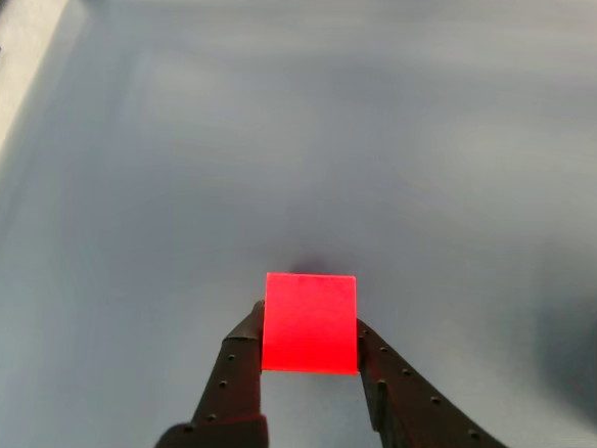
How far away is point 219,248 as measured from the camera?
0.147 metres

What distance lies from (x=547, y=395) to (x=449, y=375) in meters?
0.050

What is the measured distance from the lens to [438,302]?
139 millimetres

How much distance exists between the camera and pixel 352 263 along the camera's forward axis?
144 millimetres

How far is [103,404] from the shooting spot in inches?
5.20

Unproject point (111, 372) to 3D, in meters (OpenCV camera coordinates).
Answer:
(-0.102, 0.081, 0.135)

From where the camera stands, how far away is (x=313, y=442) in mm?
125

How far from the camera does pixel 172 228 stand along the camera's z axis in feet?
0.490

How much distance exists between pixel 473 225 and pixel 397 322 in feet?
0.232

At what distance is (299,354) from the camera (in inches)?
3.84

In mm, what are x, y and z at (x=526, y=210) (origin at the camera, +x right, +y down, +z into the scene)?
(131, -8, 147)

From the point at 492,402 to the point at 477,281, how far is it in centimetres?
5.9

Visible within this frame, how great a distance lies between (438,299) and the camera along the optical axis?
139 millimetres

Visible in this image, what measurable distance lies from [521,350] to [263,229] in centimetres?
15.1

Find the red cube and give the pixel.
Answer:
(310, 321)
